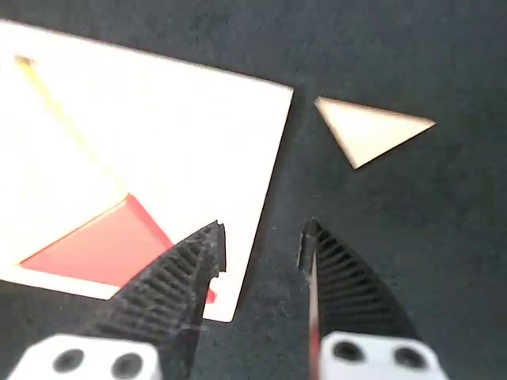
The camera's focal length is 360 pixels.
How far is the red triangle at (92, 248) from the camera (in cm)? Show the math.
Real size ≈ 3.4 cm
Endpoints: (80, 228), (116, 286)
Size in pixels = √((116 - 80)² + (286 - 228)²) = 68 px
Depth = focal length · real size / size in pixels = 360 · 3.4 / 68 = 18.0 cm
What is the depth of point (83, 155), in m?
0.157
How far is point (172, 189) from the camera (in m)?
0.164
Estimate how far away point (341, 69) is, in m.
0.146
